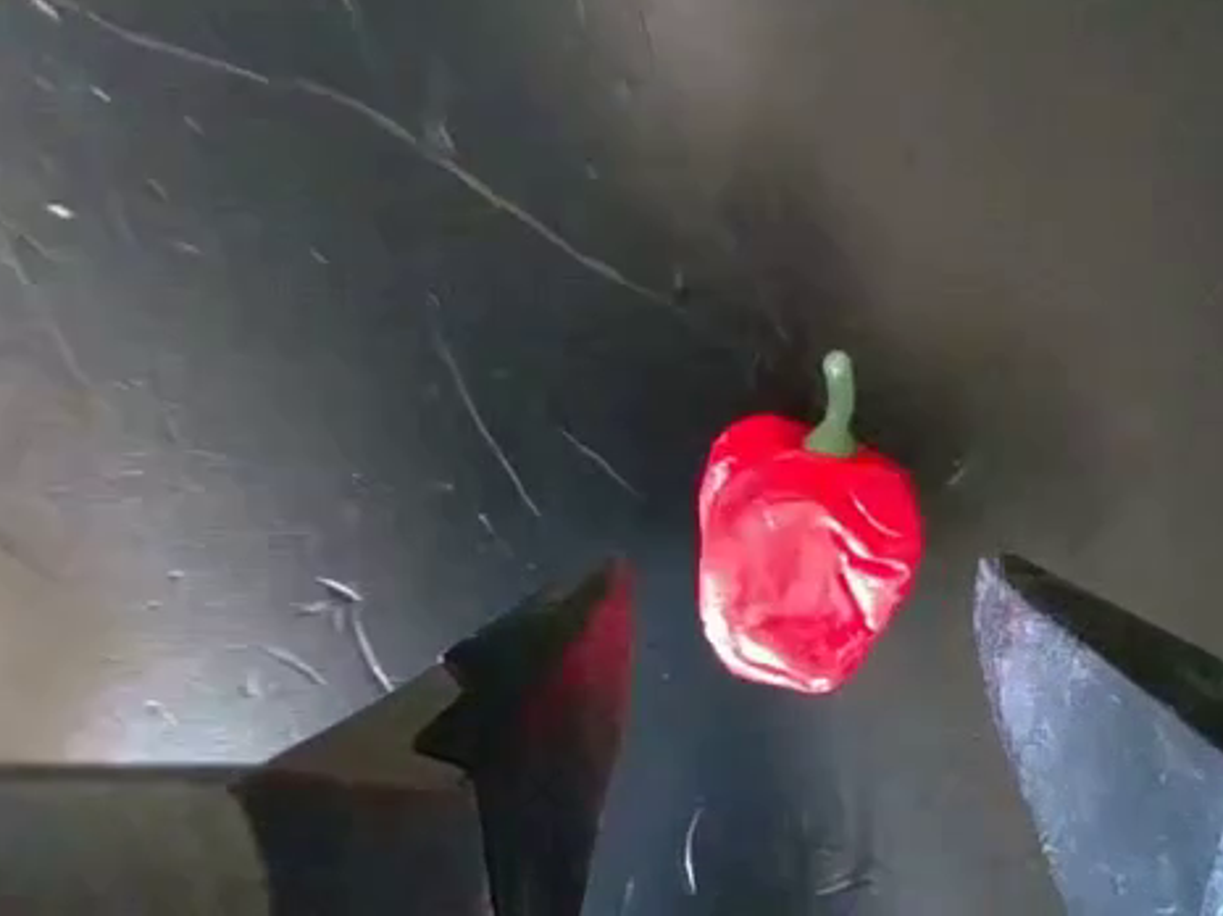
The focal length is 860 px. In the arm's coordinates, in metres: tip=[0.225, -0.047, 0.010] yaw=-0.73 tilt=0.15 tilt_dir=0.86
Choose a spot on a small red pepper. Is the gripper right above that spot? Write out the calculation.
Small red pepper: at (806, 548)
Where the gripper would land: (815, 598)
Offset right in the picture ≈ -0.002 m
Offset up in the picture ≈ 0.011 m
Picture right, in the arm's axes = (cos(yaw), sin(yaw)) = (cos(-0.73), sin(-0.73)) = (0.745, -0.667)
Picture up, in the arm's axes = (-sin(yaw), cos(yaw)) = (0.667, 0.745)
Move = offset right · picture right + offset up · picture up = -0.002 · (0.745, -0.667) + 0.011 · (0.667, 0.745) = (0.006, 0.010) m
Target = tip + move = (0.225, -0.047) + (0.006, 0.010) = (0.231, -0.037) m
Distance to move = √(0.006² + 0.010²) = 0.012 m
Lined up (within 0.02 m)? 0.012 < 0.02, so yes
